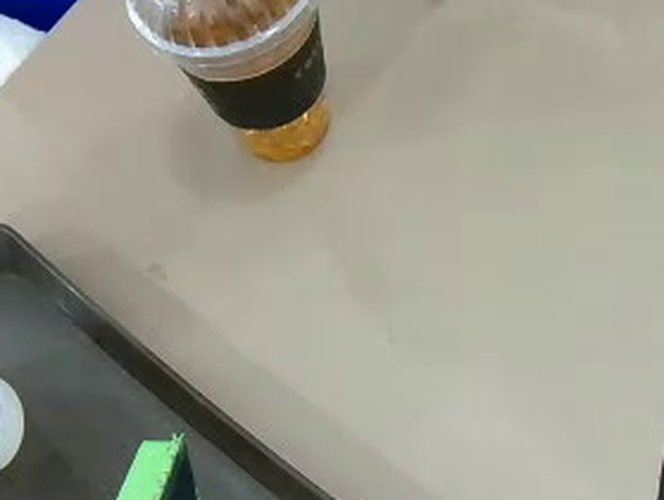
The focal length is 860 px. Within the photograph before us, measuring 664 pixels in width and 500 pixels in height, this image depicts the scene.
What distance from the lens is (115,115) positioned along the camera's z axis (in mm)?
535

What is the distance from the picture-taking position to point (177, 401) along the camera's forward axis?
0.46 m

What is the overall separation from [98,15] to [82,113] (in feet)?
0.25

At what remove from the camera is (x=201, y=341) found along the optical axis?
476 mm

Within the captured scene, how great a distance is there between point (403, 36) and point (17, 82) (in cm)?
26.4

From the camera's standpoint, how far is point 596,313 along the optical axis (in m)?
0.45

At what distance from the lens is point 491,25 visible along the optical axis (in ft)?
1.68

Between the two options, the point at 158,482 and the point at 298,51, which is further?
the point at 298,51

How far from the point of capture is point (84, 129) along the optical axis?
1.758 feet

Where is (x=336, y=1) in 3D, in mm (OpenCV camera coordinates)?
(2, -159, 536)

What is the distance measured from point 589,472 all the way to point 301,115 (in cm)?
24.1

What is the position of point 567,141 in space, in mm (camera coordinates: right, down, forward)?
(135, -61, 479)

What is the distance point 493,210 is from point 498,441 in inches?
5.04

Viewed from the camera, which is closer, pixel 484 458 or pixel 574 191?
pixel 484 458

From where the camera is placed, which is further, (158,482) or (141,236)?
(141,236)

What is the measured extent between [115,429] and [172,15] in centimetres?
23.4

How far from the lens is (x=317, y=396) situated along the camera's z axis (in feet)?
1.50

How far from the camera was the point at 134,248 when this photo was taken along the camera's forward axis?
1.646 feet

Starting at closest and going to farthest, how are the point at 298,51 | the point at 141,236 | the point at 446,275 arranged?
the point at 298,51
the point at 446,275
the point at 141,236

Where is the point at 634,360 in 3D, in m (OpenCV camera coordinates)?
(0.158, 0.060, 0.433)

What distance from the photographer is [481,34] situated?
510mm

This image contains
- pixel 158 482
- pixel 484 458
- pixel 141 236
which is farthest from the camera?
pixel 141 236

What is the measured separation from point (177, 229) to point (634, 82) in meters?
0.28
